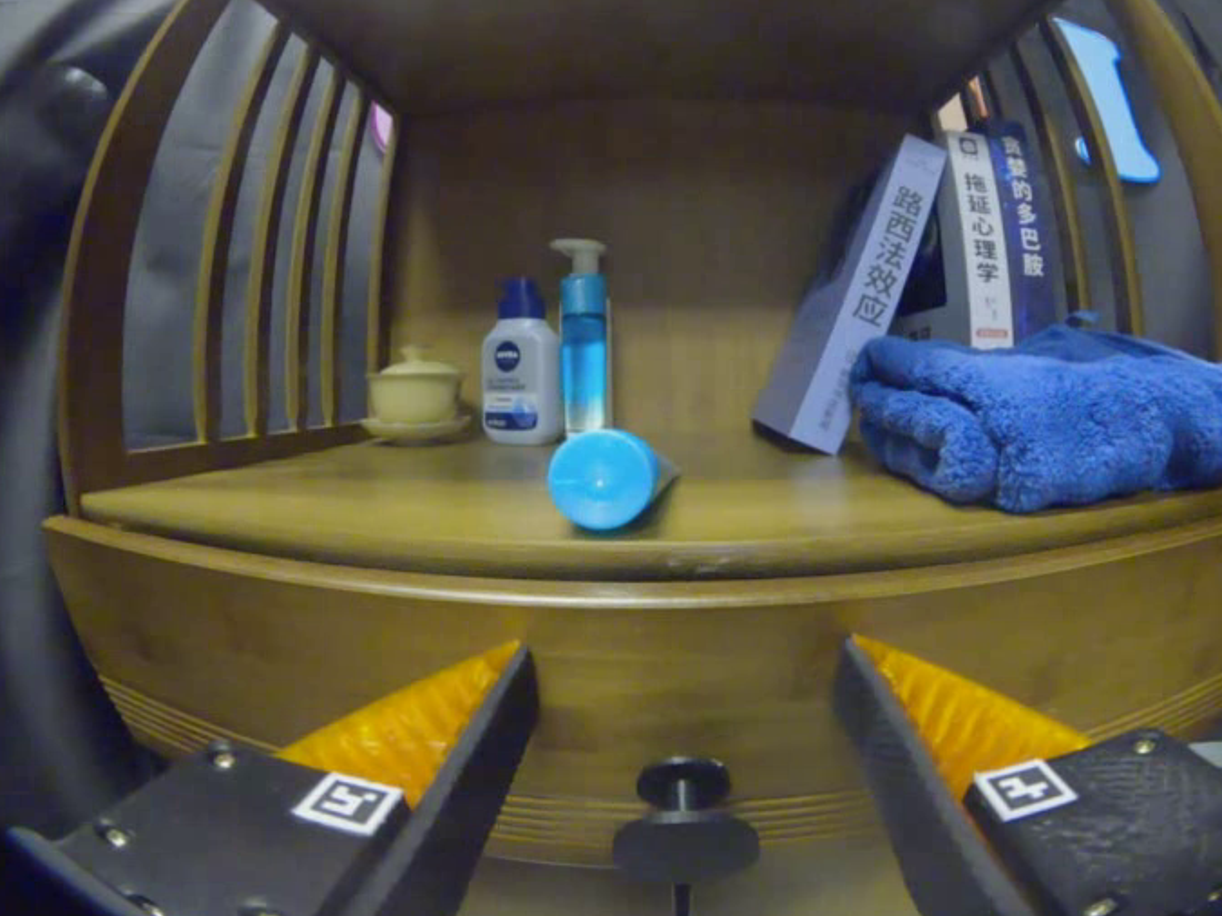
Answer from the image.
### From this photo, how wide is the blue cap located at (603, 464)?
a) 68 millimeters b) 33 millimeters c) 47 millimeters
b) 33 millimeters

